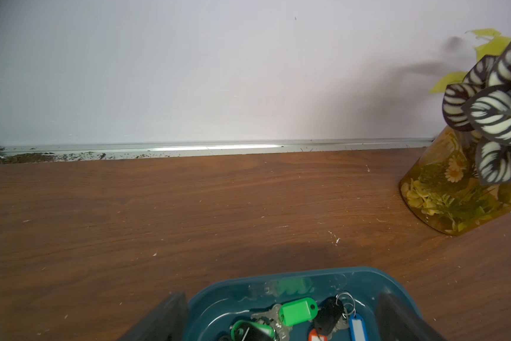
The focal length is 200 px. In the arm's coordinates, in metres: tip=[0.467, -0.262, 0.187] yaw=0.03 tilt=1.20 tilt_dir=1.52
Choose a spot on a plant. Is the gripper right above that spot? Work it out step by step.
Plant: at (447, 200)
Where the gripper would land: (248, 339)
Error right in the image ≈ 0.315 m
Error up in the image ≈ 0.178 m
Image right, in the arm's axes = (cos(yaw), sin(yaw)) = (cos(0.03), sin(0.03)) = (1.000, 0.030)
Image up, in the arm's axes = (-sin(yaw), cos(yaw)) = (-0.030, 1.000)
Move = error right · image right + error up · image up = 0.315 · (1.000, 0.030) + 0.178 · (-0.030, 1.000) = (0.310, 0.187) m
Target = tip + move = (0.467, -0.262) + (0.310, 0.187) = (0.777, -0.075) m
Distance to move = √(0.310² + 0.187²) = 0.362 m
Lined up (within 0.02 m)? 0.362 ≥ 0.02, so no
